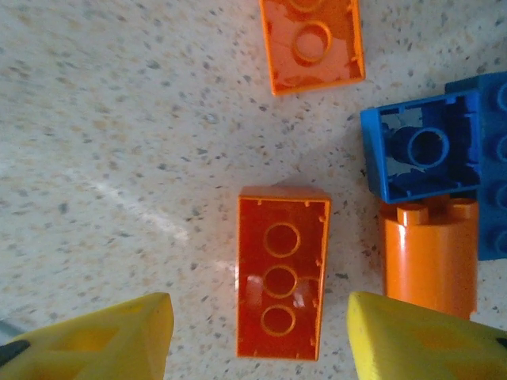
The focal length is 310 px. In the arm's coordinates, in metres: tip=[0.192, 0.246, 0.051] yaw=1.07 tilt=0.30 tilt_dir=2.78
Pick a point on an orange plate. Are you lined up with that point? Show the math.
Orange plate: at (283, 221)
Where the gripper would land: (261, 276)
Error right in the picture ≈ 0.008 m
Error up in the picture ≈ 0.023 m
Picture right, in the arm's axes = (cos(yaw), sin(yaw)) = (cos(1.07), sin(1.07)) = (0.480, 0.877)
Picture up, in the arm's axes = (-sin(yaw), cos(yaw)) = (-0.877, 0.480)
Move = error right × picture right + error up × picture up = 0.008 × (0.480, 0.877) + 0.023 × (-0.877, 0.480) = (-0.016, 0.018) m
Goal = tip + move = (0.192, 0.246) + (-0.016, 0.018) = (0.176, 0.264) m
Distance to move = √((-0.016)² + 0.018²) = 0.024 m
Lined up (within 0.02 m)? 0.024 ≥ 0.02, so no
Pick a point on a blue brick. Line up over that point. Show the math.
Blue brick: at (421, 144)
Where the gripper would land: (261, 276)
Error right in the picture ≈ 0.055 m
Error up in the picture ≈ 0.048 m
Picture right, in the arm's axes = (cos(yaw), sin(yaw)) = (cos(1.07), sin(1.07)) = (0.480, 0.877)
Picture up, in the arm's axes = (-sin(yaw), cos(yaw)) = (-0.877, 0.480)
Move = error right × picture right + error up × picture up = 0.055 × (0.480, 0.877) + 0.048 × (-0.877, 0.480) = (-0.016, 0.071) m
Goal = tip + move = (0.192, 0.246) + (-0.016, 0.071) = (0.176, 0.317) m
Distance to move = √((-0.016)² + 0.071²) = 0.073 m
Already lined up (within 0.02 m)? 0.073 ≥ 0.02, so no
